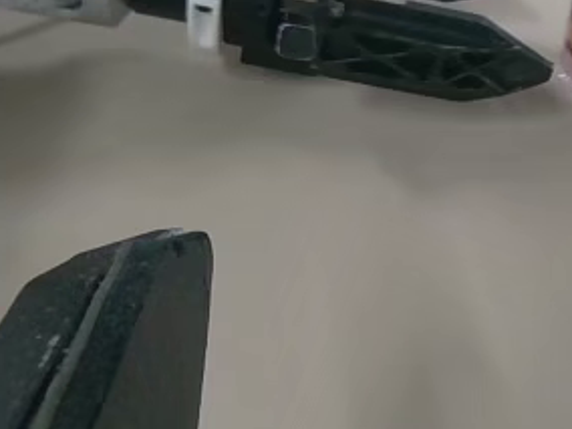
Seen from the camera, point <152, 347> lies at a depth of 8 centimetres.
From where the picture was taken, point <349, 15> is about 25 centimetres away.
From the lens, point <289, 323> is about 19 centimetres away.
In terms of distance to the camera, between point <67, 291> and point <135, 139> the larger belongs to point <135, 139>.
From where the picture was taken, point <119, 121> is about 26 centimetres away.
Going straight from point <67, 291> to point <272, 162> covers 16 centimetres.
